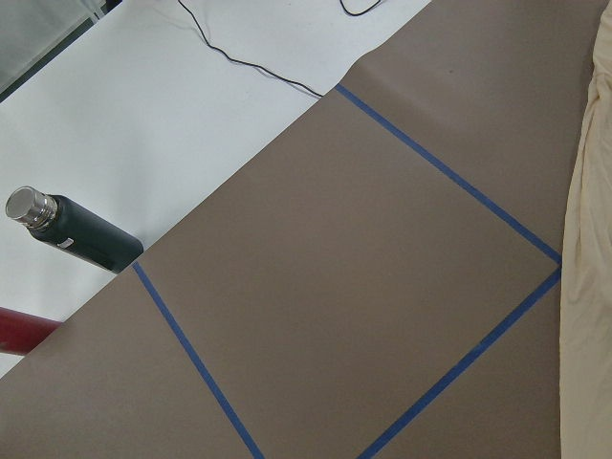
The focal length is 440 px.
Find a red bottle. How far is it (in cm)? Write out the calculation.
Position in the image: (19, 336)
Endpoints: (20, 355), (30, 315)
Size in the image = √((30 − 20)² + (355 − 315)²) = 41 px
Physical size ≈ 5.9 cm
Depth = focal length × physical size / size in the image = 440 × 5.9 / 41 = 63.3 cm
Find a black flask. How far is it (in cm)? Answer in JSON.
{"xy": [72, 233], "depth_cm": 63.2}
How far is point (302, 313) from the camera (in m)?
0.558
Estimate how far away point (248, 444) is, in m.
0.516
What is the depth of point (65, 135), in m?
0.948
